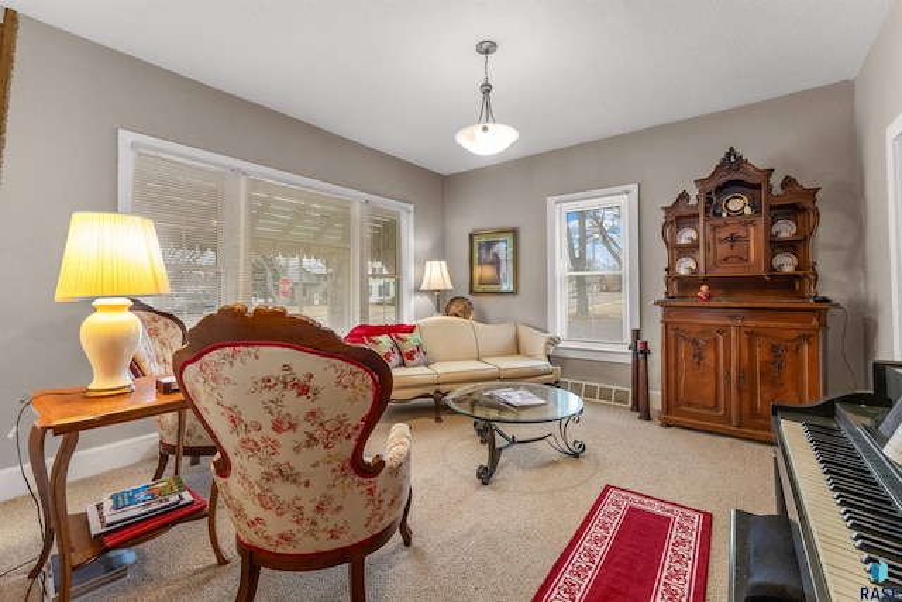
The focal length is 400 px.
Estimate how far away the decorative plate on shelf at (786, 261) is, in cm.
316.4
